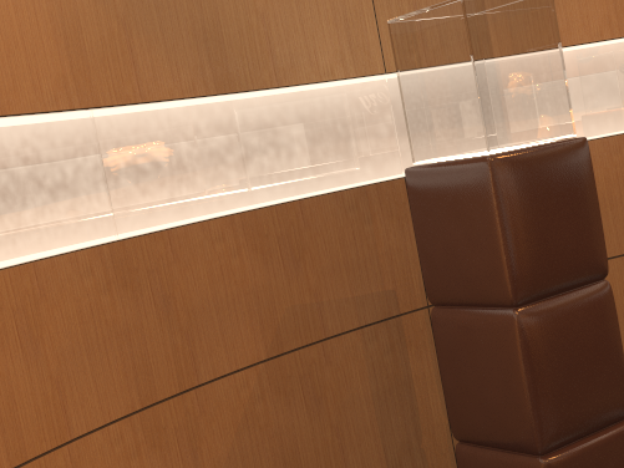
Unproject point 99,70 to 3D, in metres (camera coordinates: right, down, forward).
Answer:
(-0.64, -0.50, 3.43)

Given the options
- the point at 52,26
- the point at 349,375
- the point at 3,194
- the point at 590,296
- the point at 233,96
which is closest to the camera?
the point at 3,194

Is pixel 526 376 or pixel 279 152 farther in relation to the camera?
pixel 279 152

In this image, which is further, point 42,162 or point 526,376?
point 526,376

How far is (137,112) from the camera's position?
354cm

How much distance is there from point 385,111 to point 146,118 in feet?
3.44

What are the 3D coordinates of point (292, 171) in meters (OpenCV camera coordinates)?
(-0.07, -0.22, 3.97)

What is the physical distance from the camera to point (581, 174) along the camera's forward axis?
3575mm

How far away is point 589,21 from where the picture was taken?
4.58m

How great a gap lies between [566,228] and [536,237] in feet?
0.44

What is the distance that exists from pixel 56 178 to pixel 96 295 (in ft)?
1.18

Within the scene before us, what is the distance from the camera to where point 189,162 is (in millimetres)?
3676

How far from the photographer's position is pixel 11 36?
318cm

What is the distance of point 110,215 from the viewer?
3412 millimetres

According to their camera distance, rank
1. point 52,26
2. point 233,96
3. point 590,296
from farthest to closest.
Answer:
point 233,96, point 590,296, point 52,26

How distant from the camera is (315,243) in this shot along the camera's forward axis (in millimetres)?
4016

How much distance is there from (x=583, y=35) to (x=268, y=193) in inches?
63.6

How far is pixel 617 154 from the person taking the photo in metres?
4.62

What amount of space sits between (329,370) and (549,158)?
1140 millimetres

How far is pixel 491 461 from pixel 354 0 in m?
1.77

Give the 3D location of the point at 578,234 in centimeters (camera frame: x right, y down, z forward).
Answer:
(87, 0, 355)

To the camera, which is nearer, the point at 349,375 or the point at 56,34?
the point at 56,34

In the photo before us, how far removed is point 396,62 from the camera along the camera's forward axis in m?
3.73
